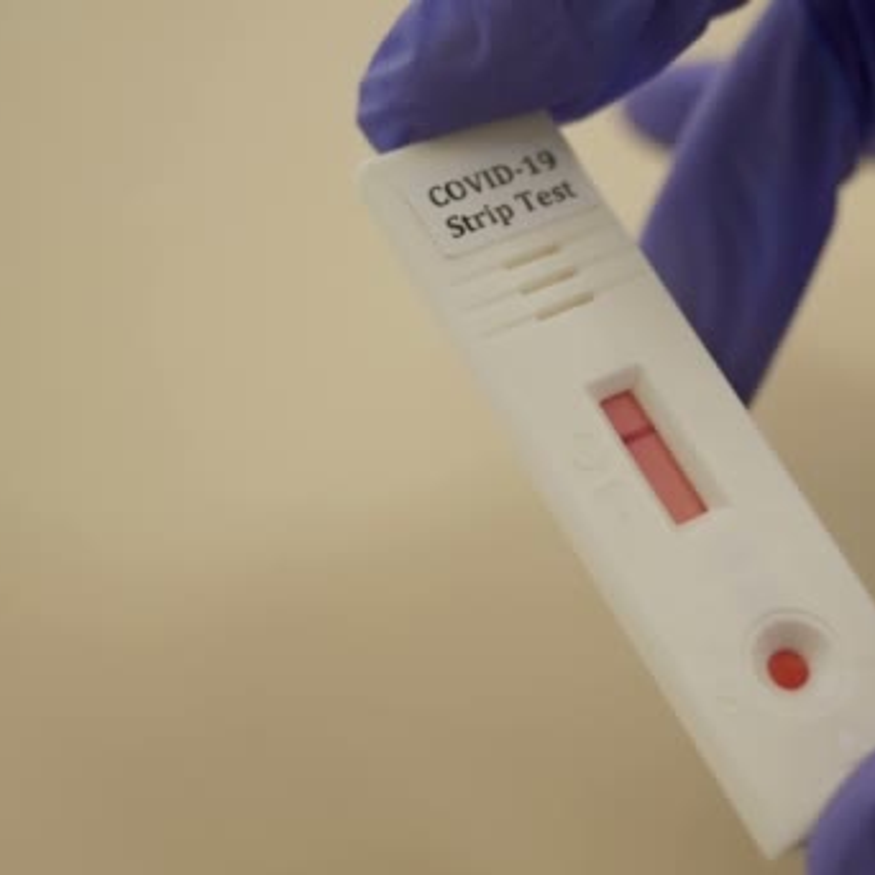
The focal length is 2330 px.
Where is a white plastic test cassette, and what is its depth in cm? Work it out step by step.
Location: (653, 469)
Edge pixels: (443, 141), (843, 776)
Apparent size = √((843 − 443)² + (776 − 141)²) = 750 px
Physical size ≈ 6.7 cm
Distance from the camera = focal length × physical size ÷ apparent size = 2330 × 6.7 ÷ 750 = 20.8 cm
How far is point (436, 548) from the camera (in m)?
0.265
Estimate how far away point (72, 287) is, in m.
0.292
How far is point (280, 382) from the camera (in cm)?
28.2
